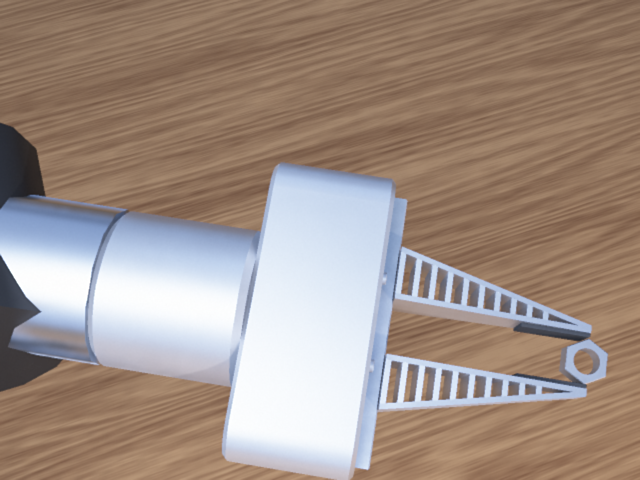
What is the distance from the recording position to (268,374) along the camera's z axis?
288 mm

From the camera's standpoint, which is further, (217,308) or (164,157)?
(164,157)

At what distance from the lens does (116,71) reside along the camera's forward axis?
791 millimetres

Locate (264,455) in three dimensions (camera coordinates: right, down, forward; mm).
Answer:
(-20, 79, 285)

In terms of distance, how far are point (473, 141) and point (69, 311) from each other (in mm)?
532

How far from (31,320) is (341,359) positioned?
118mm

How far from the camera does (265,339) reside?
29.1 cm

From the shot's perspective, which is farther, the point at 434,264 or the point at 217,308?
the point at 434,264

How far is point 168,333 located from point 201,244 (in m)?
0.036

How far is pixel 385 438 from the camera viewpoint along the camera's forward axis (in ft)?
2.017

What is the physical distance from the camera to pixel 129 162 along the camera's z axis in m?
0.738

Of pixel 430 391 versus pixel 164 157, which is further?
pixel 164 157

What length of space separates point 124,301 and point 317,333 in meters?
0.073

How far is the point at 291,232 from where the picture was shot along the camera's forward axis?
0.989ft

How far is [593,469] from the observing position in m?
0.604

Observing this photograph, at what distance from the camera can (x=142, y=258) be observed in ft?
0.965

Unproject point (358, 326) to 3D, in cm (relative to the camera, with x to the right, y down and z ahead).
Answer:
(1.4, 3.2, 29.2)
